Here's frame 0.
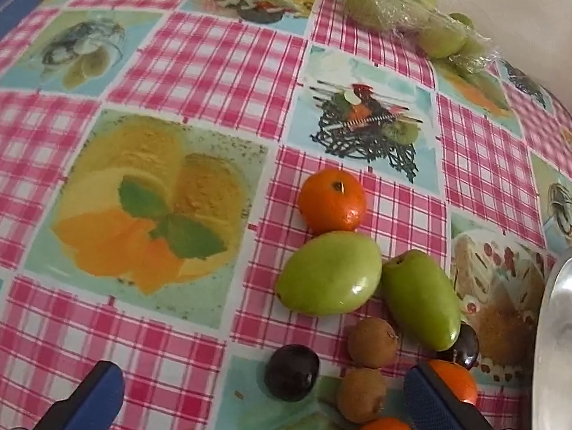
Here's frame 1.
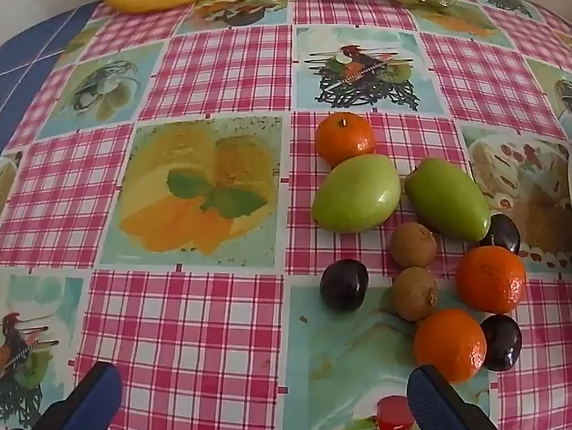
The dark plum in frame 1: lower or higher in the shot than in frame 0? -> Higher.
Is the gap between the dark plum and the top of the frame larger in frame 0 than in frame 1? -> Yes.
